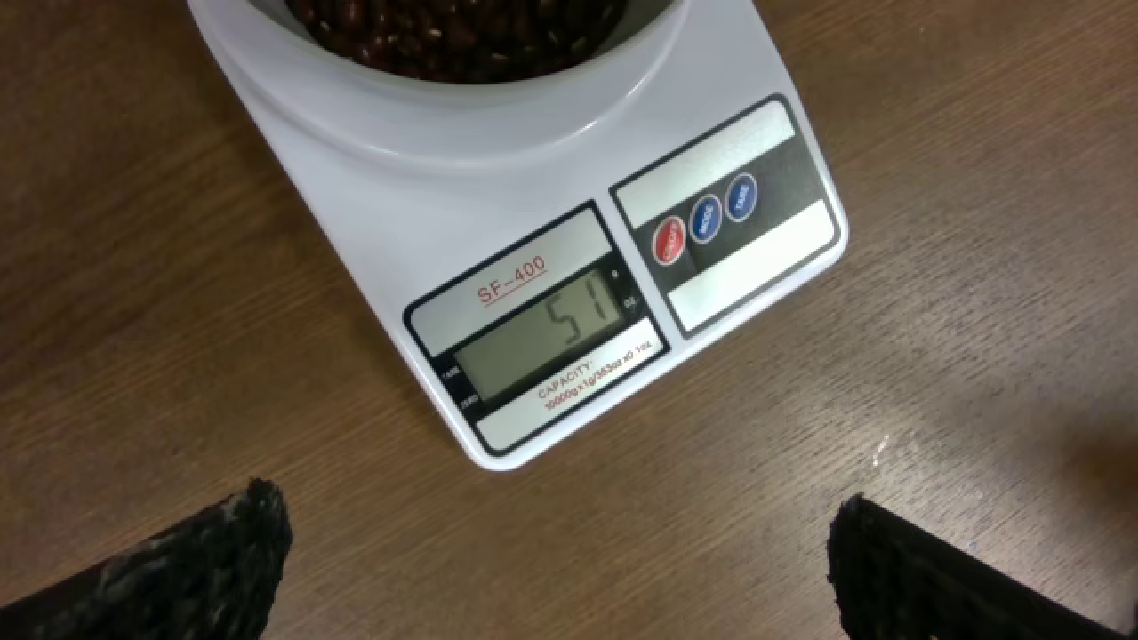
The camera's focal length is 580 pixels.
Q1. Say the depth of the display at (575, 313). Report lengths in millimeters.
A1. It's about 181 millimeters away.

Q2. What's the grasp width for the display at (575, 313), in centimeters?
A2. Somewhere near 1.7 centimeters.

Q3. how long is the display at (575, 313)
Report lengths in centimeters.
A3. It measures roughly 5.1 centimeters.

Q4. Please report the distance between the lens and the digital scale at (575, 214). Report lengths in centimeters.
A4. Close to 17.7 centimeters.

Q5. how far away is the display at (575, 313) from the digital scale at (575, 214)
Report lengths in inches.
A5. Somewhere around 1.2 inches.

